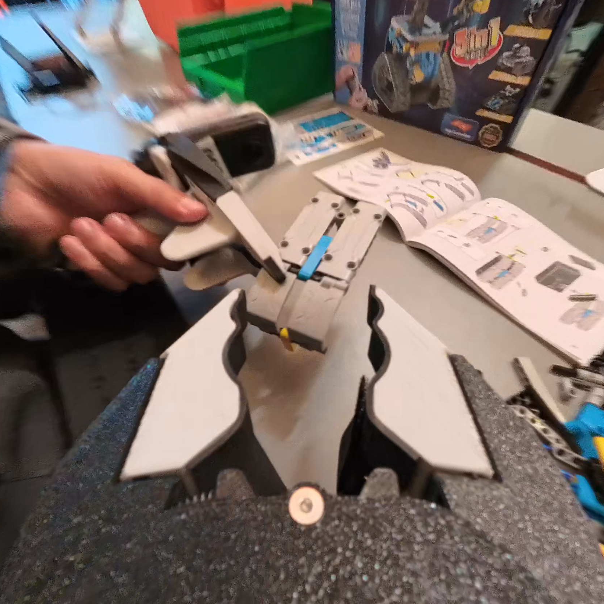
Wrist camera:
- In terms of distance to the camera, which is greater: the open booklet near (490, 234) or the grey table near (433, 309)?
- the open booklet
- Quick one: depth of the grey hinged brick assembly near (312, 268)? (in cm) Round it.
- 18 centimetres
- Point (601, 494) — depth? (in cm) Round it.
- 15 centimetres
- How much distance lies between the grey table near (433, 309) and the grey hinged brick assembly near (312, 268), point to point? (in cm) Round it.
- 14 centimetres
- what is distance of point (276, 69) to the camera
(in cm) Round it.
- 50 centimetres
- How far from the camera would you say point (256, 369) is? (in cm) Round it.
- 24 centimetres
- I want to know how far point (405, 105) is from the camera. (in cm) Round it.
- 49 centimetres
